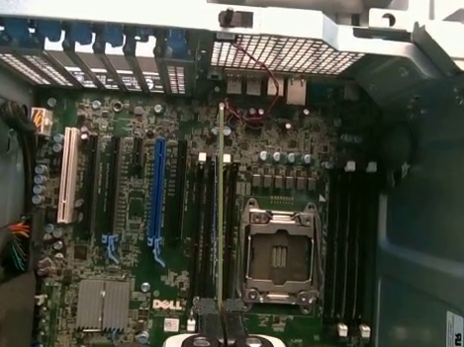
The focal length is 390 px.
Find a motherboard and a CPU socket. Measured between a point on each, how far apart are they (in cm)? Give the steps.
Motherboard: pixel (163, 195), depth ≈ 36.2 cm
CPU socket: pixel (282, 262), depth ≈ 36.0 cm
Offset across the image ≈ 12.6 cm
Depth offset = 36.2 - 36.0 = 0.2 cm
Total distance = sqrt(offset across the image^2 + depth offset^2) = sqrt(12.6^2 + 0.2^2) = 12.6 cm
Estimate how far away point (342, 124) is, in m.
0.374
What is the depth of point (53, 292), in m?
0.354
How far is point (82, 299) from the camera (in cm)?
34.8
